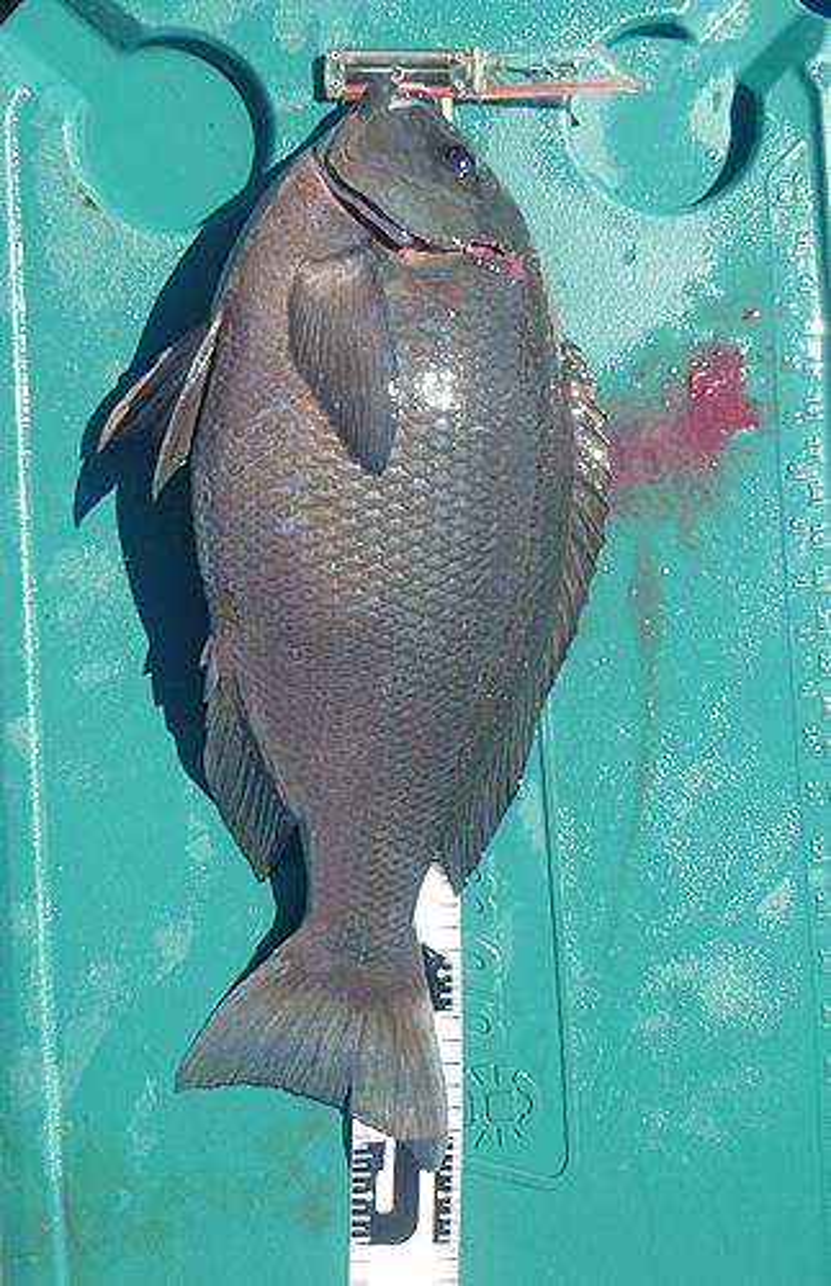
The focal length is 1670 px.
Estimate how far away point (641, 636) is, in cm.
82.8
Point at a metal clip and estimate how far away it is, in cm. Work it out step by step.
Pixel: (479, 73)
Endpoints: (325, 70), (644, 81)
Size in pixels = √((644 - 325)² + (81 - 70)²) = 319 px
True size ≈ 15.2 cm
Distance from the camera = focal length × true size / size in pixels = 1670 × 15.2 / 319 = 79.6 cm
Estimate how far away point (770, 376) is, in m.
0.823
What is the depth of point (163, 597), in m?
0.814
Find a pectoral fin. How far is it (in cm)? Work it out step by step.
Pixel: (348, 348)
Endpoints: (330, 255), (371, 471)
Size in pixels = √((371 - 330)² + (471 - 255)²) = 220 px
True size ≈ 9.2 cm
Distance from the camera = focal length × true size / size in pixels = 1670 × 9.2 / 220 = 69.8 cm
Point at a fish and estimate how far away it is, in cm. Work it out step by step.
Pixel: (371, 577)
Endpoints: (348, 1109), (402, 91)
Size in pixels = √((402 - 348)² + (1109 - 91)²) = 1019 px
True size ≈ 44.0 cm
Distance from the camera = focal length × true size / size in pixels = 1670 × 44.0 / 1019 = 72.1 cm
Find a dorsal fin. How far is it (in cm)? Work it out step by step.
Pixel: (562, 636)
Endpoints: (459, 888), (577, 353)
Size in pixels = √((577 - 459)² + (888 - 353)²) = 548 px
True size ≈ 25.1 cm
Distance from the camera = focal length × true size / size in pixels = 1670 × 25.1 / 548 = 76.5 cm
